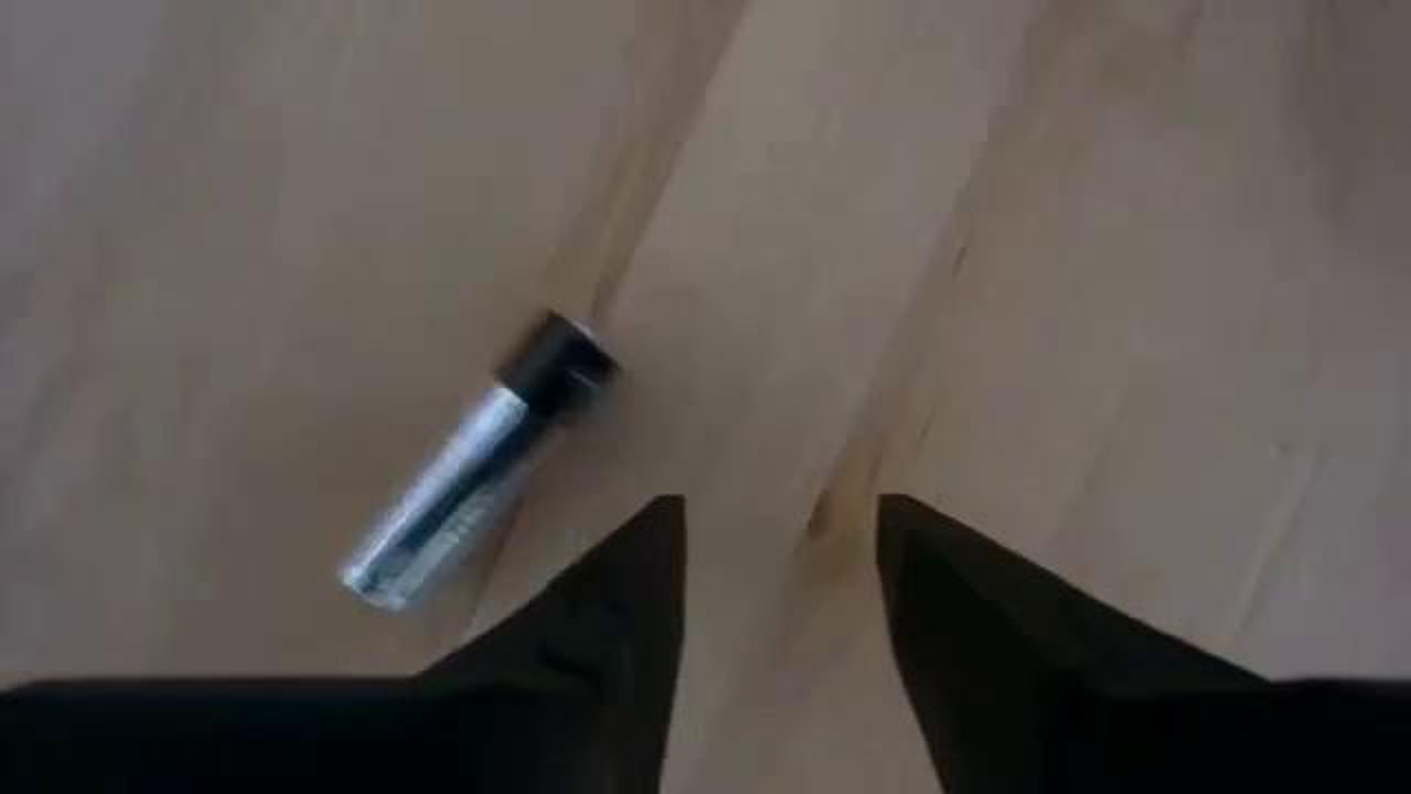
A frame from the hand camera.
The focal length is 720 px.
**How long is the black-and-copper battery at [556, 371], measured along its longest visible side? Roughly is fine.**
5cm

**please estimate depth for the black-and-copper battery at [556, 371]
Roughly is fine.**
11cm

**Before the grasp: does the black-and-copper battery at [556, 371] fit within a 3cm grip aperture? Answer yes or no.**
yes

